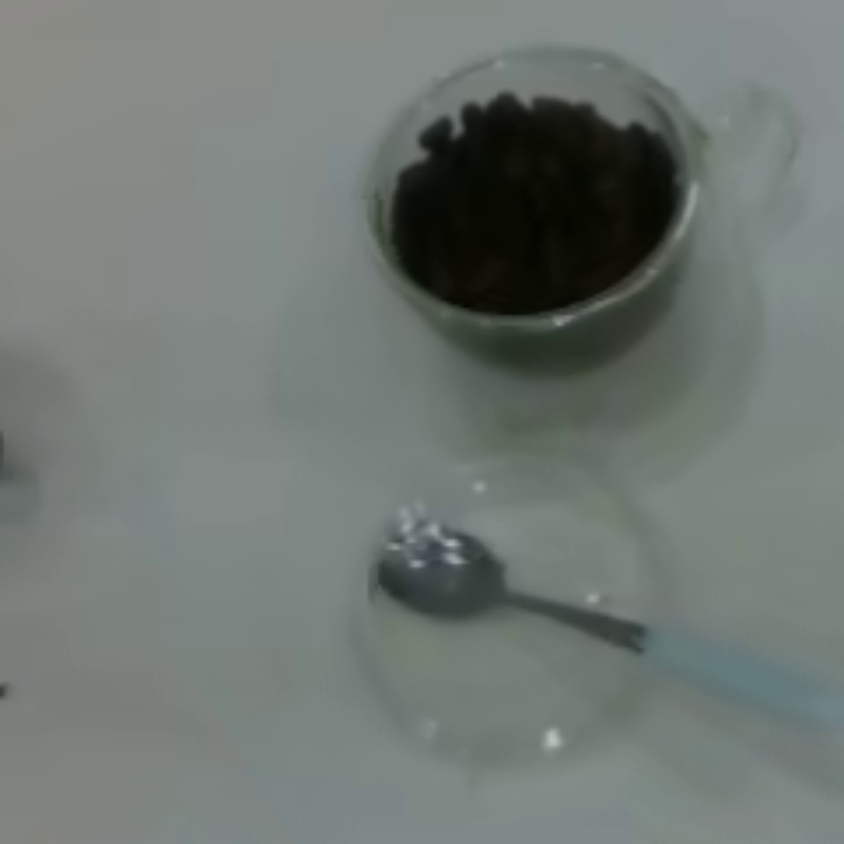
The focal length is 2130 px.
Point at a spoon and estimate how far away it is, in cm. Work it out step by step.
Location: (443, 572)
Edge pixels: (384, 548), (814, 728)
Size in the image = sqrt((814 - 384)^2 + (728 - 548)^2) = 466 px
True size ≈ 12.5 cm
Depth = focal length * true size / size in the image = 2130 * 12.5 / 466 = 57.1 cm
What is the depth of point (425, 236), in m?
0.538
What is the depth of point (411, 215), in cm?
54.1
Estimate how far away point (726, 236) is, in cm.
60.7
